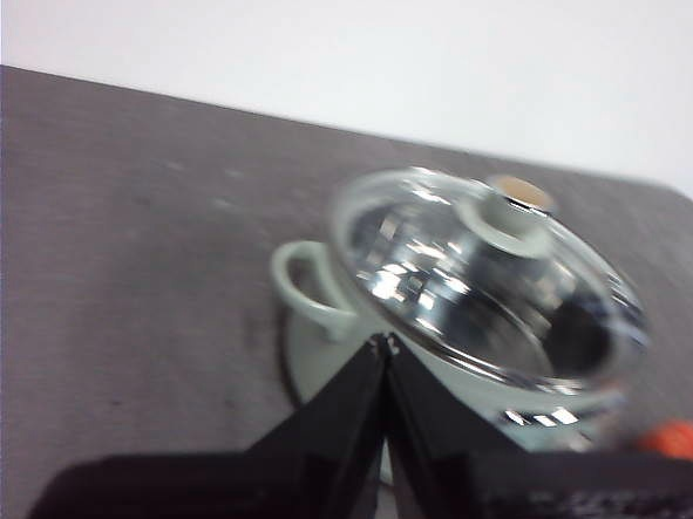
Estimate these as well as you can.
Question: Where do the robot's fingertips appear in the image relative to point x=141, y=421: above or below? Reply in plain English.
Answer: In the image, the robot's fingertips are above point x=141, y=421.

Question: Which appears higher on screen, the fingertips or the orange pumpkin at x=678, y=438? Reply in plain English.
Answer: The fingertips are higher in the picture.

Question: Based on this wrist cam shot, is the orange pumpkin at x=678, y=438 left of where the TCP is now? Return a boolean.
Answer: False

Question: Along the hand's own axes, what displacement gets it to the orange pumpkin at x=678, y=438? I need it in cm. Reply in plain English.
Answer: The TCP reaches the orange pumpkin at x=678, y=438 after a tool-frame translation of 23.8 centimetres to the right, 22.8 centimetres down and 23.5 centimetres forward.

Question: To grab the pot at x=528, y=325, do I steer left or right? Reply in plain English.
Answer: The lateral correction needed for the pot at x=528, y=325 is to the right.

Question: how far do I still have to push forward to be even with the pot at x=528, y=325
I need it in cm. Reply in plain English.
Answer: The approach depth from the fingertips to the pot at x=528, y=325 is about 30.5 centimetres.

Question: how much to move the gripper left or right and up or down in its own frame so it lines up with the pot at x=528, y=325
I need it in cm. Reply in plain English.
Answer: To center the pot at x=528, y=325 on the tool axis, the gripper moves 12.9 centimetres to the right and 16.3 centimetres down.

